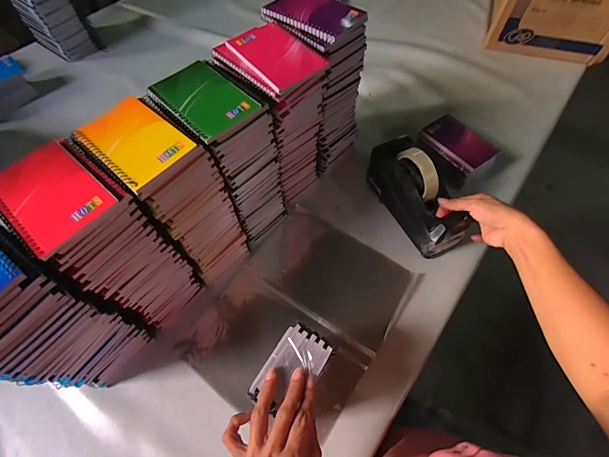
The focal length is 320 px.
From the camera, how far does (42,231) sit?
296 mm

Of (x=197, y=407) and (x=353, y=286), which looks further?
(x=353, y=286)

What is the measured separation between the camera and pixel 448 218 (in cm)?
49.2

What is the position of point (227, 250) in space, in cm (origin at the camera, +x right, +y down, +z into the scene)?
(-12.5, 3.5, 51.9)

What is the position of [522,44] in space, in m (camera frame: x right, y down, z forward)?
(0.539, -0.454, 0.788)

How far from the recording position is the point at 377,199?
620 mm

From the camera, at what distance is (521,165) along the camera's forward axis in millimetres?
639

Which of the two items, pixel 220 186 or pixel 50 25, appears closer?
pixel 220 186

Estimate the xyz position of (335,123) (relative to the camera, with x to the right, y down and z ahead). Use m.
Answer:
(0.056, -0.187, 0.571)

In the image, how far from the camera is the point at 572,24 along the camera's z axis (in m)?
0.73

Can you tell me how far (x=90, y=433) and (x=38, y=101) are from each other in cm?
72.9

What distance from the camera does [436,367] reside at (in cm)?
118.7

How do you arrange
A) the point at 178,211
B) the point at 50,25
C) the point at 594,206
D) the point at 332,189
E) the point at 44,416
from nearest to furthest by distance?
1. the point at 178,211
2. the point at 44,416
3. the point at 332,189
4. the point at 50,25
5. the point at 594,206

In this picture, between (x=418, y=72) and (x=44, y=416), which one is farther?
(x=418, y=72)

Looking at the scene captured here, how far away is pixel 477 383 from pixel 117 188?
1.26 m

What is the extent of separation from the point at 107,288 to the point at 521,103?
848 millimetres

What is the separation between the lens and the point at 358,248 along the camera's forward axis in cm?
56.2

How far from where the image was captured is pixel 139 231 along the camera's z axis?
353 millimetres

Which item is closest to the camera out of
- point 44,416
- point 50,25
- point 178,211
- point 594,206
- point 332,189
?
point 178,211

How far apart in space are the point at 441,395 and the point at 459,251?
854 mm

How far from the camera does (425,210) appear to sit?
52.2 centimetres

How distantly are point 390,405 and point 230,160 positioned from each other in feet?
1.32

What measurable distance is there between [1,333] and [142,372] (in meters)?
0.25
